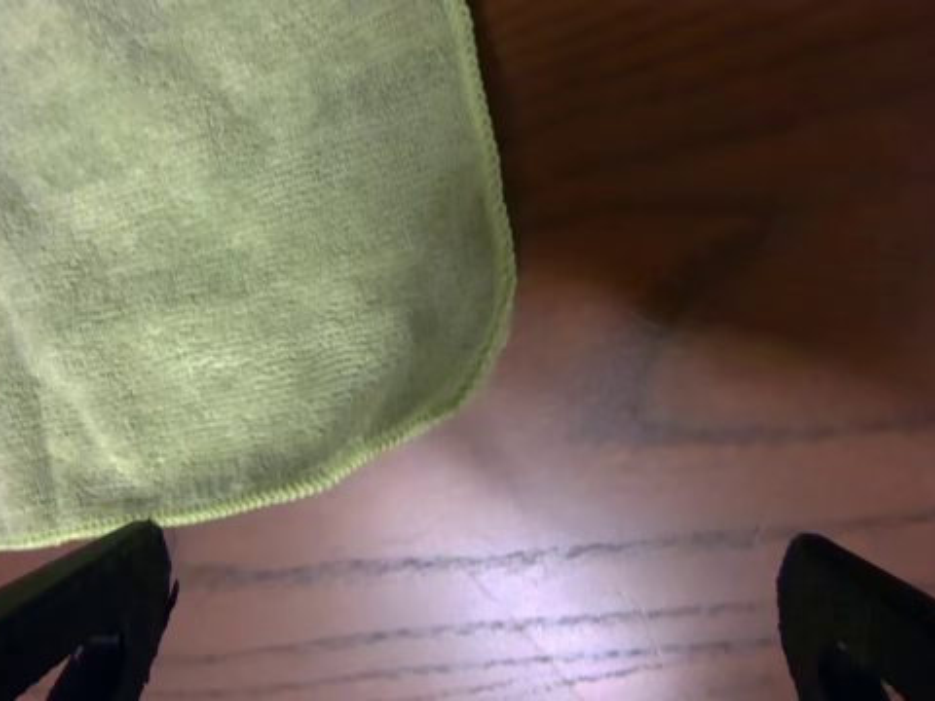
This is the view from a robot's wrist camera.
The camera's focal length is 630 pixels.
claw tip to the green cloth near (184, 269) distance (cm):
11.8
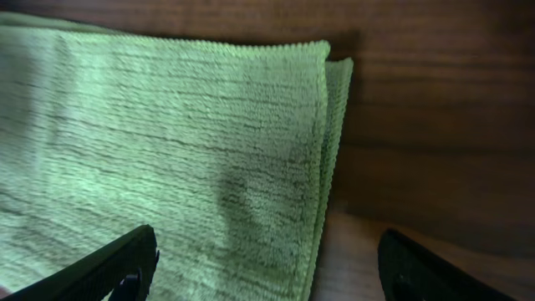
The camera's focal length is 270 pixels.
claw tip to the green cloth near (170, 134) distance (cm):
7.7
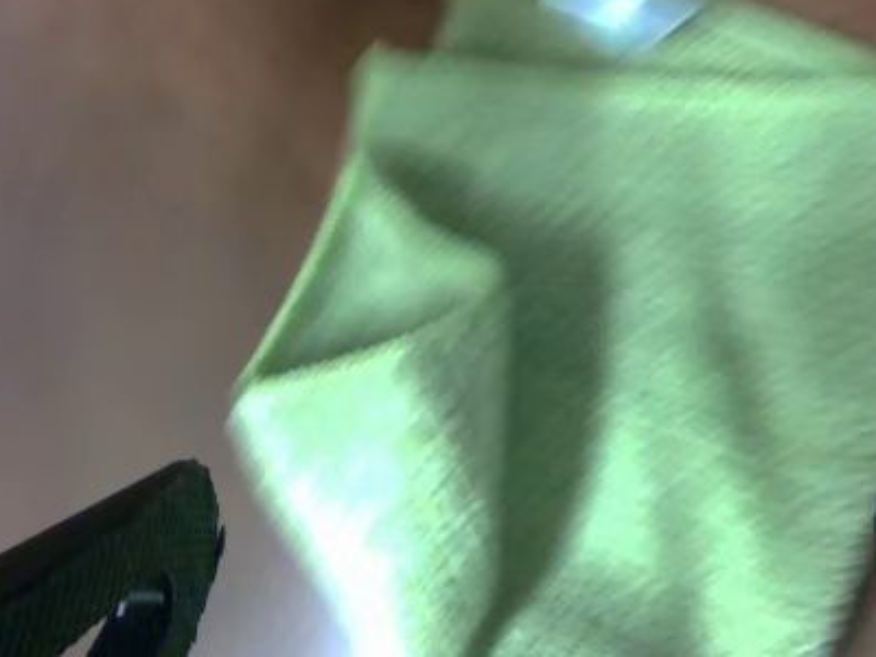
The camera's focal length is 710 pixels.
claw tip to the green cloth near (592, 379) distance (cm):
8.1
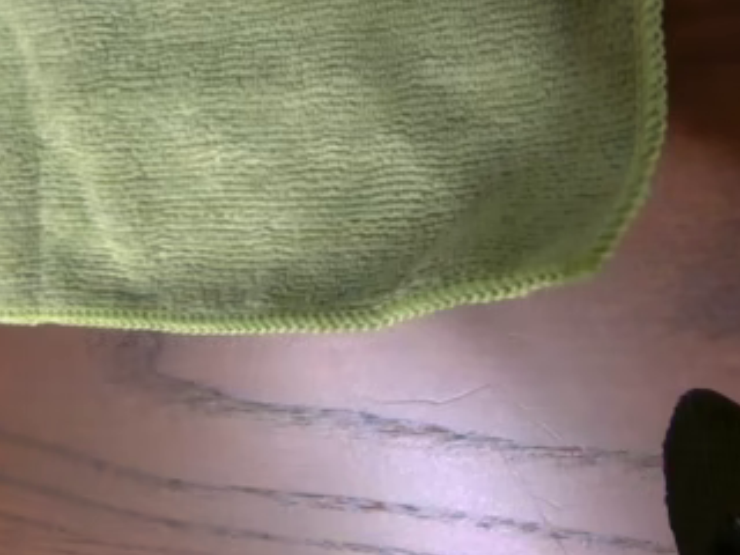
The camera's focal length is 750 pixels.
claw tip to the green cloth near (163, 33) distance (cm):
11.2
